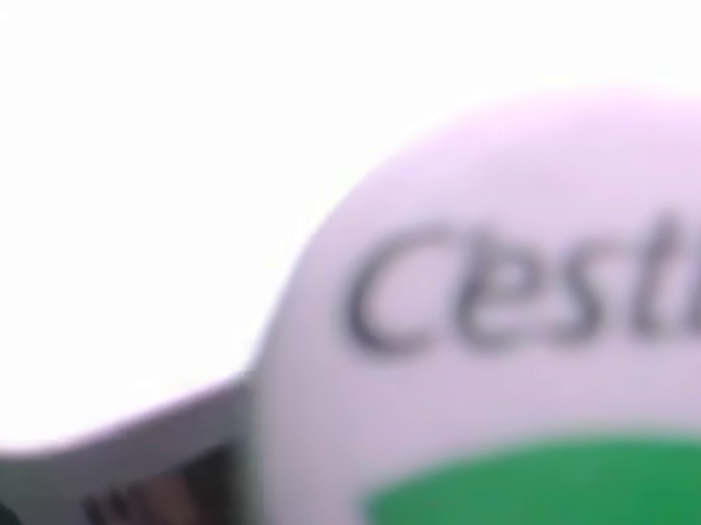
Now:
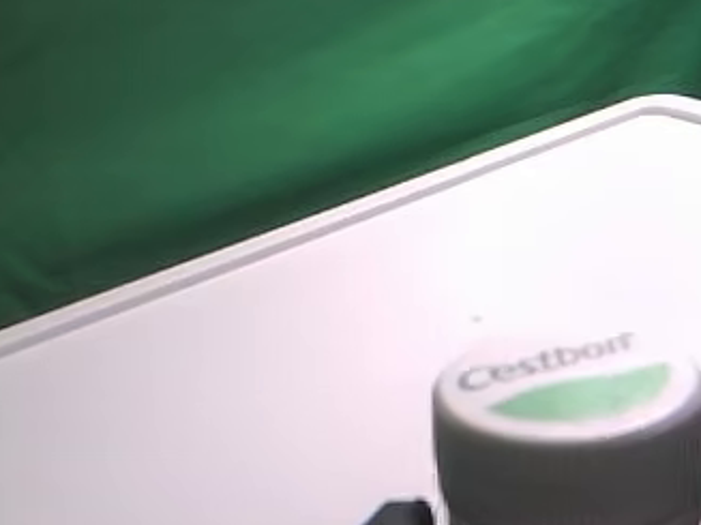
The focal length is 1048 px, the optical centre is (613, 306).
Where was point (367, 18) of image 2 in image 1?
out of view
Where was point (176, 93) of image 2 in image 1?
out of view
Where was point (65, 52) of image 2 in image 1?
out of view
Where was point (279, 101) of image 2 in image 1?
out of view
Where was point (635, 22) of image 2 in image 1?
out of view
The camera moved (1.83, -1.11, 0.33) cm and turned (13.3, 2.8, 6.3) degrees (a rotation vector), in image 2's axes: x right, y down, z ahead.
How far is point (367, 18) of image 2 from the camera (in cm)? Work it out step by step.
In image 1: out of view, so can't triangulate
Estimated depth: about 63.8 cm
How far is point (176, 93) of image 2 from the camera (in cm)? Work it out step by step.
In image 1: out of view, so can't triangulate
Estimated depth: about 58.8 cm
